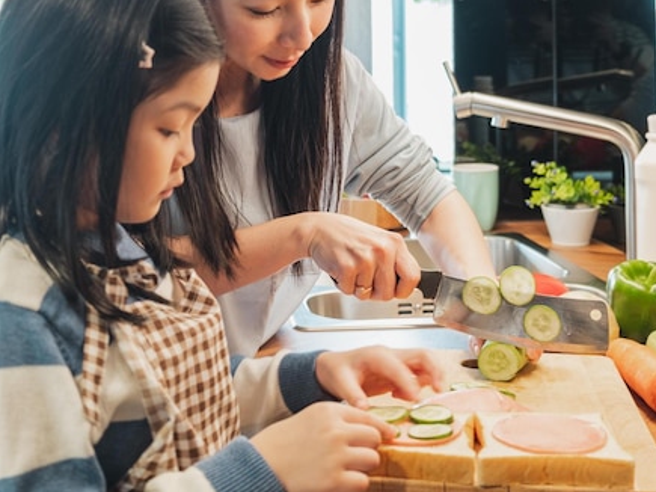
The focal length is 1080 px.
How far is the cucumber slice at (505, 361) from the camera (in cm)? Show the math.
Edges: (477, 361), (528, 361)
Physical size ≈ 6.7 cm
Size in pixels = 528 - 477 = 51 px
Distance = focal length * physical size / size in pixels = 1080 * 6.7 / 51 = 141.9 cm
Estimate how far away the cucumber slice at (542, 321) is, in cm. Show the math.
Edges: (522, 323), (561, 323)
Physical size ≈ 5.2 cm
Size in pixels = 561 - 522 = 39 px
Distance = focal length * physical size / size in pixels = 1080 * 5.2 / 39 = 144.0 cm
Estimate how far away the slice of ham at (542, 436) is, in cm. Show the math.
Edges: (491, 431), (607, 435)
Physical size ≈ 12.4 cm
Size in pixels = sqrt((607 - 491)^2 + (435 - 431)^2) = 116 px
Distance = focal length * physical size / size in pixels = 1080 * 12.4 / 116 = 115.4 cm
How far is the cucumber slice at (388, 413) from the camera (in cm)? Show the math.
Edges: (368, 410), (408, 413)
Physical size ≈ 4.5 cm
Size in pixels = sqrt((408 - 368)^2 + (413 - 410)^2) = 40 px
Distance = focal length * physical size / size in pixels = 1080 * 4.5 / 40 = 121.5 cm
